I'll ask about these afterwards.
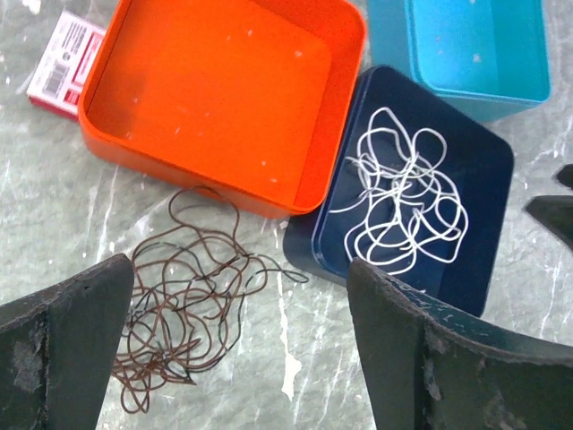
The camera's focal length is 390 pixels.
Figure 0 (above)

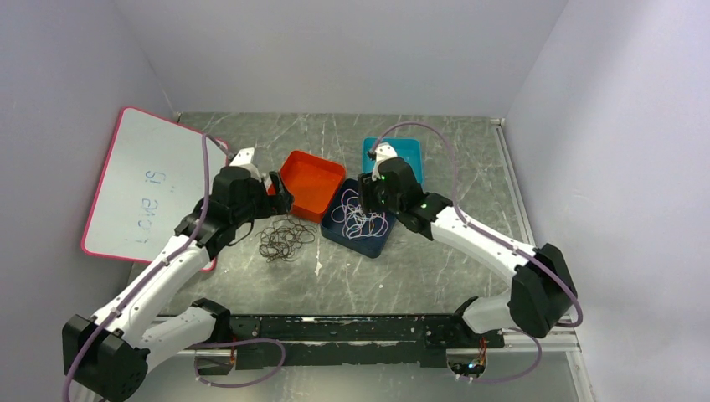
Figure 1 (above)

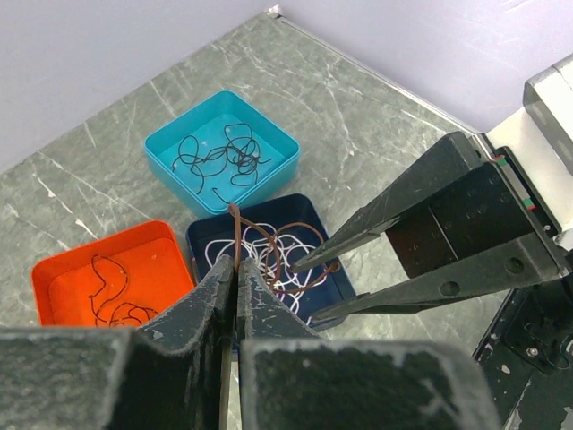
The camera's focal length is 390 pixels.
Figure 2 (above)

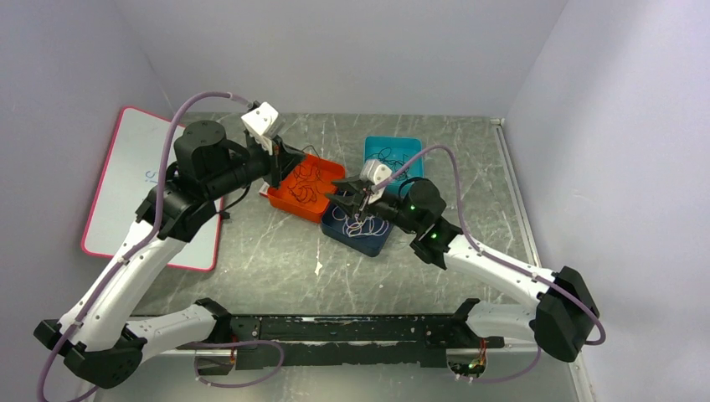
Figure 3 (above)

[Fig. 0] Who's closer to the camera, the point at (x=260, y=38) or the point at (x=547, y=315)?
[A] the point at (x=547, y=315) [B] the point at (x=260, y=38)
B
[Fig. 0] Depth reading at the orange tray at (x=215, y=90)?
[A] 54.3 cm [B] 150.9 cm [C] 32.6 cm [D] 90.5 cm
C
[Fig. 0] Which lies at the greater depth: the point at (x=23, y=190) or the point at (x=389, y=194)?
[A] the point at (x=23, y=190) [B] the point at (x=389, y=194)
B
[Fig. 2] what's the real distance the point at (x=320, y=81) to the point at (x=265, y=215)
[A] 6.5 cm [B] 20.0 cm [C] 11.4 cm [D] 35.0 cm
D
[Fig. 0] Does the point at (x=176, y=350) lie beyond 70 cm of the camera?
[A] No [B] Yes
A
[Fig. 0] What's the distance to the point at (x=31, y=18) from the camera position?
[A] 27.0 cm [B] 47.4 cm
A
